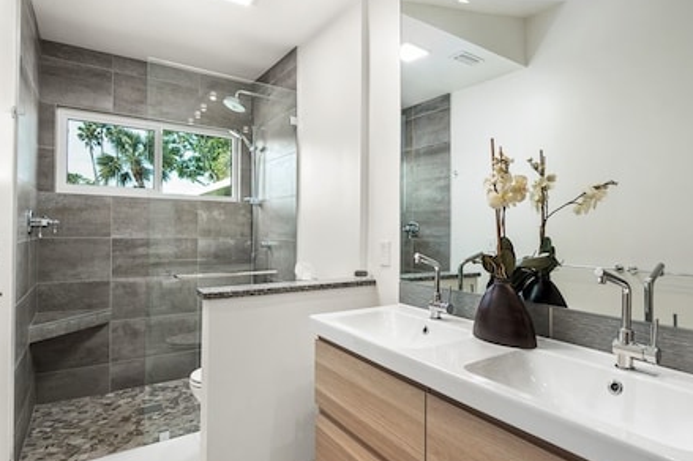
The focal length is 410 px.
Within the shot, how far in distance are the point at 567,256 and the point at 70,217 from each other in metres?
3.31

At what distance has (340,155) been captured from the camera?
98.5 inches

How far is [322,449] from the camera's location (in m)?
1.70

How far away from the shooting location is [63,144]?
3.26m

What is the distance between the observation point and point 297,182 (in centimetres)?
293

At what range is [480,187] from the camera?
173 cm

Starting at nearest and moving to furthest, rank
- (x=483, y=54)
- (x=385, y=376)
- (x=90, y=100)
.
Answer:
(x=385, y=376) → (x=483, y=54) → (x=90, y=100)

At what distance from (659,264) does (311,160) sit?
6.91ft

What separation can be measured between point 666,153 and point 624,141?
0.44ft

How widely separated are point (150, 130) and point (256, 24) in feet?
3.65

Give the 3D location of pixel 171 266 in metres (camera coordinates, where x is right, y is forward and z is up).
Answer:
(-1.14, 2.96, -0.23)

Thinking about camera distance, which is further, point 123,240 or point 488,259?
point 123,240

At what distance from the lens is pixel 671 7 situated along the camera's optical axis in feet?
3.62

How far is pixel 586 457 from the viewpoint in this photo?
29.4 inches

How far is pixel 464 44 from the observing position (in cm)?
181

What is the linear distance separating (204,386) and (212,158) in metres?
1.68

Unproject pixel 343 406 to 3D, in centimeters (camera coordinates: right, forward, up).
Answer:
(0, 155, -64)

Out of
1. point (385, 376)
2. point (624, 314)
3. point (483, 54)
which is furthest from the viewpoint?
point (483, 54)

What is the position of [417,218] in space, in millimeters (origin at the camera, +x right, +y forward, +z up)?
(363, 2010, 60)

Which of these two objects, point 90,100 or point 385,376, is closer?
point 385,376

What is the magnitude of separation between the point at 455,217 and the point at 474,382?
987mm

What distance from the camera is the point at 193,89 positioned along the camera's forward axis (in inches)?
113

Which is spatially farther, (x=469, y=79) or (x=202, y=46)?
(x=202, y=46)
